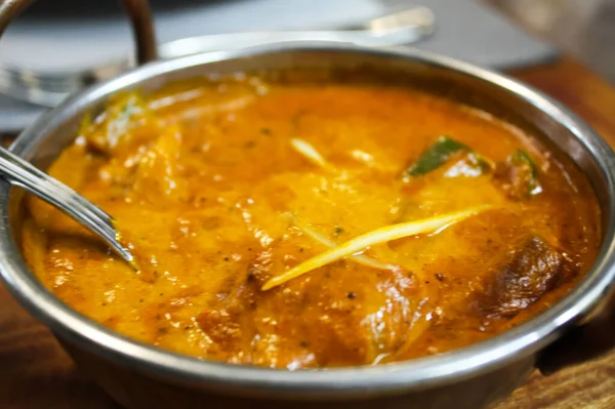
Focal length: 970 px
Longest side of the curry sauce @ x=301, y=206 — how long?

13.2 cm.

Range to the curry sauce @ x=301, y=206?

22.9 cm.

